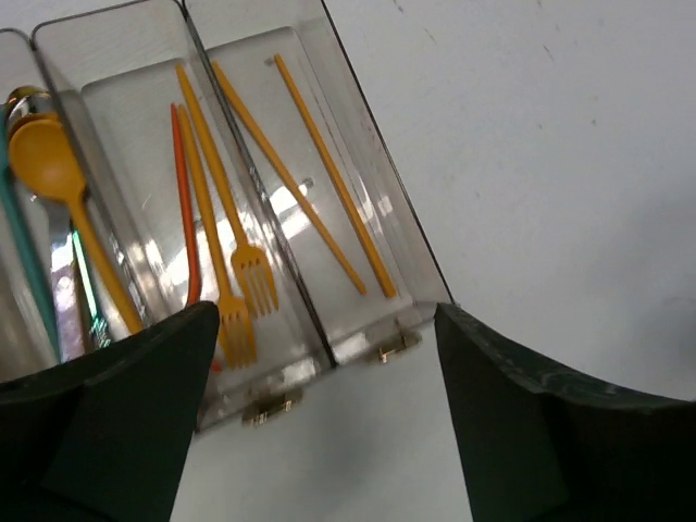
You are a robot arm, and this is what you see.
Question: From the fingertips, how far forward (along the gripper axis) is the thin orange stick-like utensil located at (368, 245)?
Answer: Approx. 118 mm

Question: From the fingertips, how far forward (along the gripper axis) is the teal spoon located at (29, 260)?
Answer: Approx. 79 mm

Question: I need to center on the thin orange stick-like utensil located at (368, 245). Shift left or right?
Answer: Right

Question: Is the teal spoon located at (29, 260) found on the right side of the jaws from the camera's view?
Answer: No

